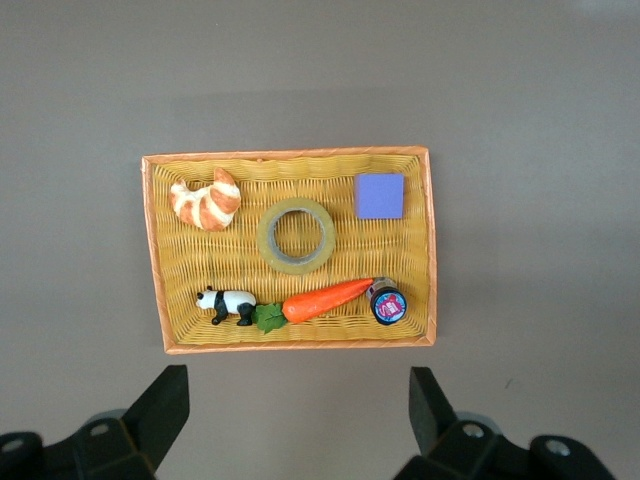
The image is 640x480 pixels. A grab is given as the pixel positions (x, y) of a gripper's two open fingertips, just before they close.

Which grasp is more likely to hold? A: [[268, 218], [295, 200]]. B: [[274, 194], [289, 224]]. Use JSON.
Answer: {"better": "B", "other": "too_narrow"}

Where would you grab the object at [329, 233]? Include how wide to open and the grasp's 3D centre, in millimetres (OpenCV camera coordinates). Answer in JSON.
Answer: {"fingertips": [[258, 212], [284, 227]], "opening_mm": 44, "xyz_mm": [-77, -36, 576]}

